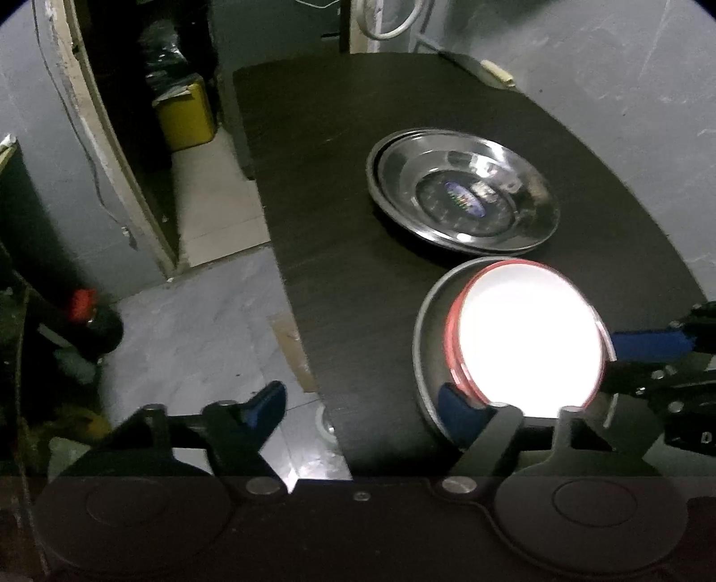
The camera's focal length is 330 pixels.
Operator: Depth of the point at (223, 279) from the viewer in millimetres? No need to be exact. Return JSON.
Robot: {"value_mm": 1121}
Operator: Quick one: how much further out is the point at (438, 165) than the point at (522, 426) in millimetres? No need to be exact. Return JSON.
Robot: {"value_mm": 206}
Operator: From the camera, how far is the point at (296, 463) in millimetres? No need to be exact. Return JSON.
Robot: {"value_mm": 832}
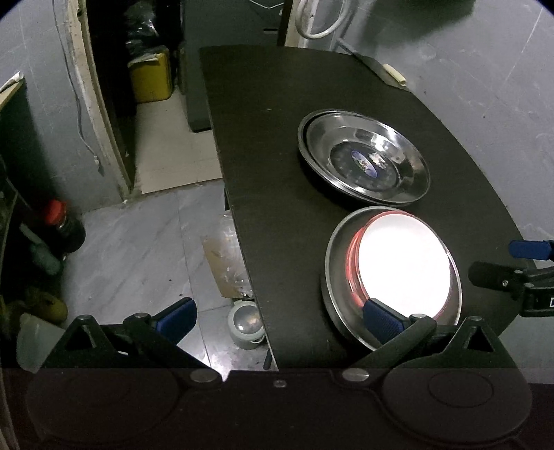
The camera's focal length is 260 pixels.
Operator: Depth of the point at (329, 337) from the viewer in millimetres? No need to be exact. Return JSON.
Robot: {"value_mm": 197}
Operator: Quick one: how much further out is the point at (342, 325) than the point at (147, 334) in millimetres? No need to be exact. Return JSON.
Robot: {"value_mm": 81}
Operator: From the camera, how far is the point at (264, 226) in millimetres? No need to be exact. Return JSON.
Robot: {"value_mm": 240}
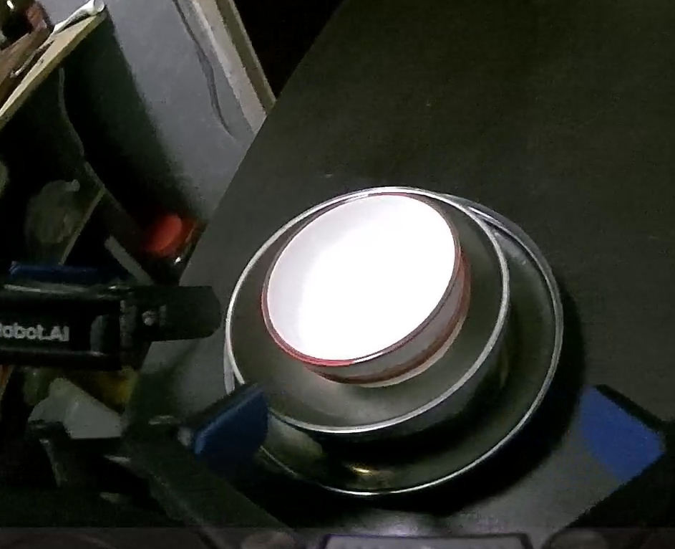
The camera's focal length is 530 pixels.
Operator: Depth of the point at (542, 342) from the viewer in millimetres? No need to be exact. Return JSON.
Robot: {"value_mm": 216}
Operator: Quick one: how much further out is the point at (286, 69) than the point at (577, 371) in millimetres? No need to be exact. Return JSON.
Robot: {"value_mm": 941}
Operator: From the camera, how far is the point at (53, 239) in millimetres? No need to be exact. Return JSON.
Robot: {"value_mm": 1122}
